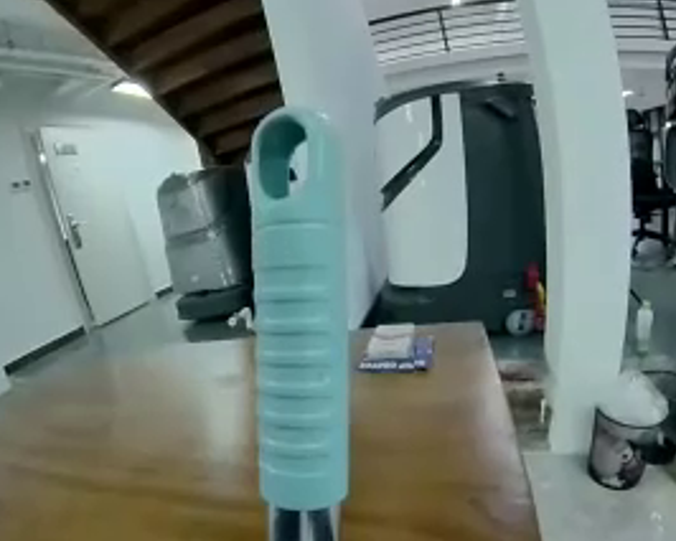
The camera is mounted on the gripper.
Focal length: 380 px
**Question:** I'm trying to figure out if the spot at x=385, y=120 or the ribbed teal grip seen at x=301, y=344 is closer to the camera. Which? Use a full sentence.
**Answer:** Weighing the spot at x=385, y=120 against the ribbed teal grip seen at x=301, y=344 for camera distance, the nearer is the ribbed teal grip seen at x=301, y=344.

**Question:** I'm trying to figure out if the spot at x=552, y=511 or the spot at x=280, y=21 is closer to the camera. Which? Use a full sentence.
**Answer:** Weighing the spot at x=552, y=511 against the spot at x=280, y=21 for camera distance, the nearer is the spot at x=552, y=511.

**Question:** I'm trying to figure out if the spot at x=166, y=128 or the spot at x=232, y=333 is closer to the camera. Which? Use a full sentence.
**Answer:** Weighing the spot at x=166, y=128 against the spot at x=232, y=333 for camera distance, the nearer is the spot at x=232, y=333.

